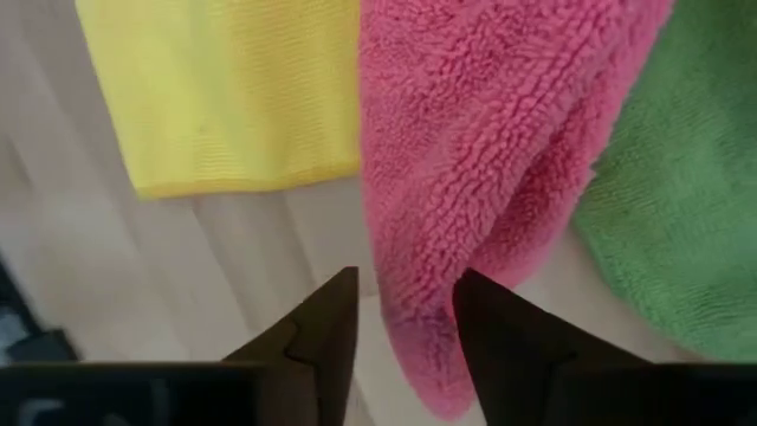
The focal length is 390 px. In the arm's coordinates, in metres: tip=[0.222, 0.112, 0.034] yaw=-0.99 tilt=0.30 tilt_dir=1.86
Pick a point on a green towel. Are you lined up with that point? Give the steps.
Green towel: at (666, 217)
Spot straight below the gripper: (412, 282)
Error right in the picture ~ 0.073 m
Error up in the picture ~ 0.015 m
Picture right, in the arm's axes = (cos(yaw), sin(yaw)) = (cos(-0.99), sin(-0.99)) = (0.549, -0.836)
Picture up, in the arm's axes = (-sin(yaw), cos(yaw)) = (0.836, 0.549)
Move = error right * picture right + error up * picture up = 0.073 * (0.549, -0.836) + 0.015 * (0.836, 0.549) = (0.053, -0.053) m
New position = tip + move = (0.222, 0.112) + (0.053, -0.053) = (0.275, 0.059) m
Length of the move = sqrt(0.053**2 + (-0.053)**2) = 0.075 m
Lined up (within 0.02 m)? 0.075 >= 0.02, so no
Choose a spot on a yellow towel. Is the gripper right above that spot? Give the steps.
Yellow towel: at (227, 72)
Spot straight below the gripper: (412, 282)
Error right in the picture ~ -0.081 m
Error up in the picture ~ 0.061 m
Picture right, in the arm's axes = (cos(yaw), sin(yaw)) = (cos(-0.99), sin(-0.99)) = (0.549, -0.836)
Picture up, in the arm's axes = (-sin(yaw), cos(yaw)) = (0.836, 0.549)
Move = error right * picture right + error up * picture up = -0.081 * (0.549, -0.836) + 0.061 * (0.836, 0.549) = (0.007, 0.101) m
New position = tip + move = (0.222, 0.112) + (0.007, 0.101) = (0.229, 0.213) m
Length of the move = sqrt(0.007**2 + 0.101**2) = 0.101 m
Lined up (within 0.02 m)? 0.101 >= 0.02, so no
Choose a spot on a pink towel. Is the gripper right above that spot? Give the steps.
Pink towel: at (498, 77)
Spot straight below the gripper: (412, 282)
Error right in the picture ~ 0.019 m
Error up in the picture ~ 0.054 m
Picture right, in the arm's axes = (cos(yaw), sin(yaw)) = (cos(-0.99), sin(-0.99)) = (0.549, -0.836)
Picture up, in the arm's axes = (-sin(yaw), cos(yaw)) = (0.836, 0.549)
Move = error right * picture right + error up * picture up = 0.019 * (0.549, -0.836) + 0.054 * (0.836, 0.549) = (0.056, 0.014) m
New position = tip + move = (0.222, 0.112) + (0.056, 0.014) = (0.278, 0.126) m
Length of the move = sqrt(0.056**2 + 0.014**2) = 0.058 m
Lined up (within 0.02 m)? 0.058 >= 0.02, so no
